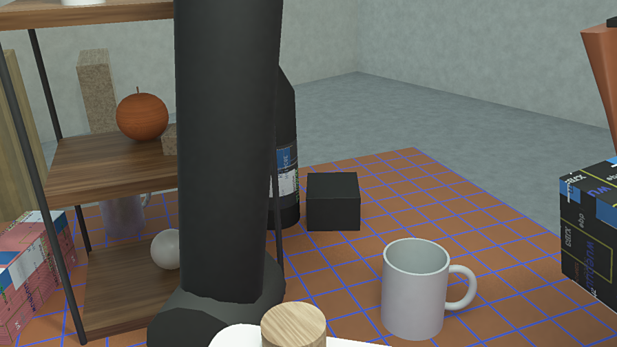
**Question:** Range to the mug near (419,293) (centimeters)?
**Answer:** Roughly 56.6 centimetres.

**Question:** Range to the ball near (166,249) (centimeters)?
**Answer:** Roughly 68.6 centimetres.

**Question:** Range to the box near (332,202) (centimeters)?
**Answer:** Roughly 80.9 centimetres.

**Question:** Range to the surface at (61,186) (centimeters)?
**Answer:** Roughly 54.6 centimetres.

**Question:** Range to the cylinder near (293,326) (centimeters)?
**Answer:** Roughly 32.8 centimetres.

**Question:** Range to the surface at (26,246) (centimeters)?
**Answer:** Roughly 64.7 centimetres.

